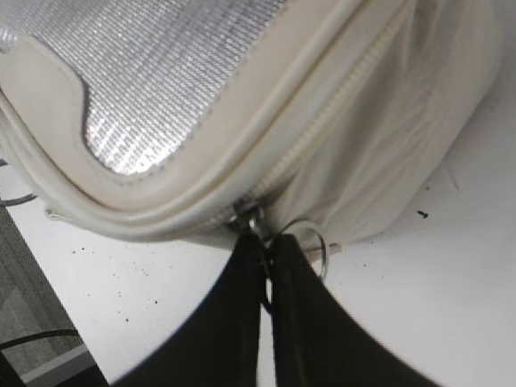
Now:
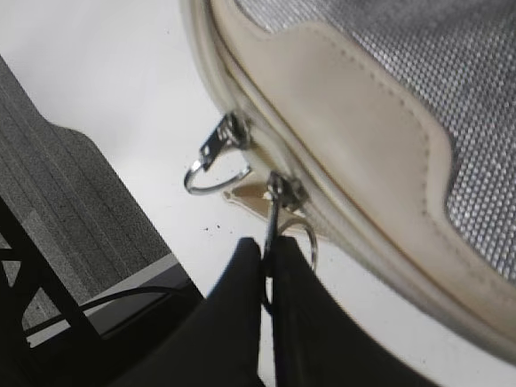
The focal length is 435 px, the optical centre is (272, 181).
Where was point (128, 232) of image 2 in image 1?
hidden
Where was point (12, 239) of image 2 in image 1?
out of view
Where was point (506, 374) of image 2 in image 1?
hidden
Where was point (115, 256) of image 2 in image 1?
hidden
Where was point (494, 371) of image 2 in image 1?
hidden
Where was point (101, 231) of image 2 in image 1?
hidden
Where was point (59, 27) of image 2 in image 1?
out of view
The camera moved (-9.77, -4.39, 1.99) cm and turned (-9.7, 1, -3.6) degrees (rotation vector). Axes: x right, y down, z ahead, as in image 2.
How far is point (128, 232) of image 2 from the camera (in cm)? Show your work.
Match in image 1: hidden, so can't triangulate
Estimated depth ≈ 124.4 cm
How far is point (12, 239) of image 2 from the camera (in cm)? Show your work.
Match in image 1: out of view, so can't triangulate
Estimated depth ≈ 40.1 cm
